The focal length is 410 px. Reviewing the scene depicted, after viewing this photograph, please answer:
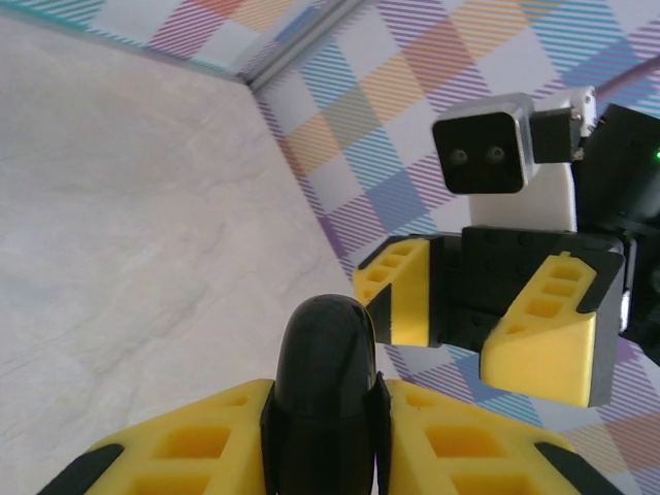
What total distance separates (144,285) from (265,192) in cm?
28.4

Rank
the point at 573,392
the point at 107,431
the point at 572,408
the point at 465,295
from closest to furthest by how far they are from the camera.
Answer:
the point at 573,392
the point at 465,295
the point at 107,431
the point at 572,408

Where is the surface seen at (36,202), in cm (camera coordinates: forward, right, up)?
(32.9, -23.6, 3.8)

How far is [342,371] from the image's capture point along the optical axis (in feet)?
0.242

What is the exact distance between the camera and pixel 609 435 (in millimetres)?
658

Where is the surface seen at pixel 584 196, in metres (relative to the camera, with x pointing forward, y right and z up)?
(0.238, 0.154, 0.031)

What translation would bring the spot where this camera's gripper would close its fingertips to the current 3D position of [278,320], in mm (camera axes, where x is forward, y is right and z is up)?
(420, -58, -55)

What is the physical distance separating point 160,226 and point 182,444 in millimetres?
389

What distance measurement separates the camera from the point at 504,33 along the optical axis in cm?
61.6

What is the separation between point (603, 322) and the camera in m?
0.137

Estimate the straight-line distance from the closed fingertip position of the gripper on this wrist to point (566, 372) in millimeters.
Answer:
88

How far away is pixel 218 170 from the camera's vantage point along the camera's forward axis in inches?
21.59

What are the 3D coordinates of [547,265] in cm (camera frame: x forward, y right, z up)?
(16.1, 8.9, -0.7)

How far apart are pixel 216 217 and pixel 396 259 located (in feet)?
1.147

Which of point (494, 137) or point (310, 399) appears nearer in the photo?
point (310, 399)

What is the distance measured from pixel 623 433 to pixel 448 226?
43.6cm

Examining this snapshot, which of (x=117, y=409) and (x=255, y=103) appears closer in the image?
(x=117, y=409)

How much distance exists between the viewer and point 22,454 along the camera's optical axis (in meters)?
0.252

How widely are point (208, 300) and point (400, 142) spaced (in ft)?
1.482

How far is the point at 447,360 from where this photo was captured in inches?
29.40

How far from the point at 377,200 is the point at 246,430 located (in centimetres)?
70.1

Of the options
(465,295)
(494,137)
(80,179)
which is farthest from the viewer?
(80,179)

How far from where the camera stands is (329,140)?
768 mm

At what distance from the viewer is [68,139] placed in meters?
0.379

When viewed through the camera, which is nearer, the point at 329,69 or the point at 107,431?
the point at 107,431

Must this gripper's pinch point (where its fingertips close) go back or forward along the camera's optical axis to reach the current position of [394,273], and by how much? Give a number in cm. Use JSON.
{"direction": "forward", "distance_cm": 9.5}

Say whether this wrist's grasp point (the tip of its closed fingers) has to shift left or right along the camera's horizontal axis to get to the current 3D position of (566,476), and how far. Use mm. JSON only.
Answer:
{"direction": "right", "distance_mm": 34}
